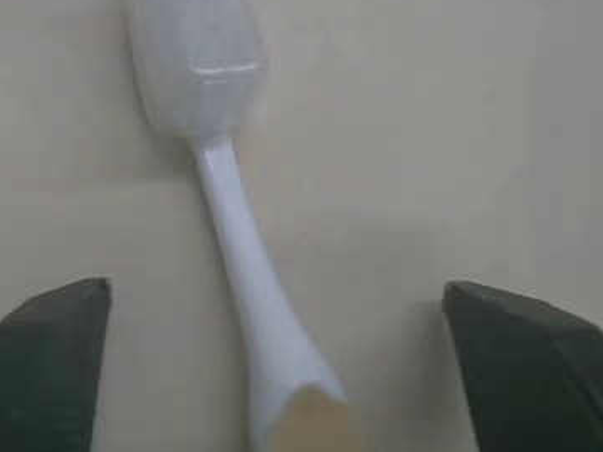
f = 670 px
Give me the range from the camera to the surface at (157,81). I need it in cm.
10.3
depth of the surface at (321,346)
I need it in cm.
10.0
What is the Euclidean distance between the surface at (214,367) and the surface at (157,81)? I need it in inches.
1.8
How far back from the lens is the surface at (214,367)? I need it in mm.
96
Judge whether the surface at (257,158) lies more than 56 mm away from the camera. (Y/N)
Y
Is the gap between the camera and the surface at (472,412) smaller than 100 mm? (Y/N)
Y
